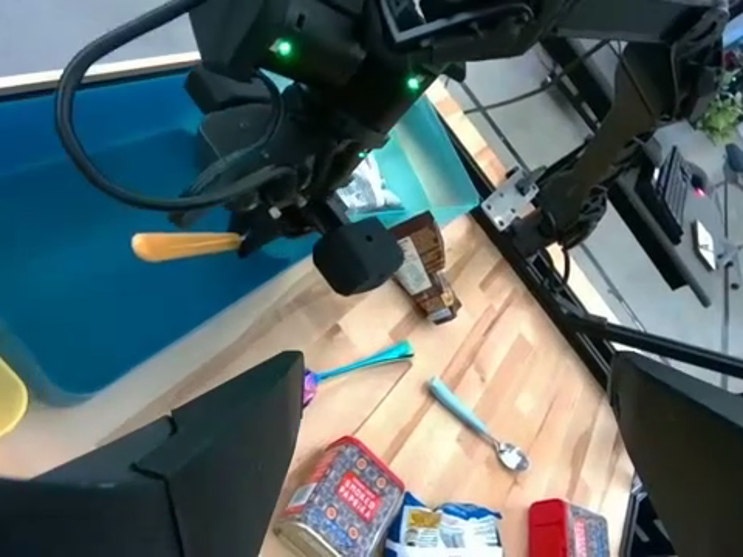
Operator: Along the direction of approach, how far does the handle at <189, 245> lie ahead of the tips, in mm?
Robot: Estimated 210 mm.
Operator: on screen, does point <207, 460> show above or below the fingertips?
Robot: In the photo, point <207, 460> is below the fingertips.
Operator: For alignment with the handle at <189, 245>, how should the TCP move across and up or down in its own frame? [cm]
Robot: Go 15.5 cm left and 3.0 cm down.
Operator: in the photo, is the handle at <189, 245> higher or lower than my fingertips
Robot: In the photo, the handle at <189, 245> appears higher than the fingertips.
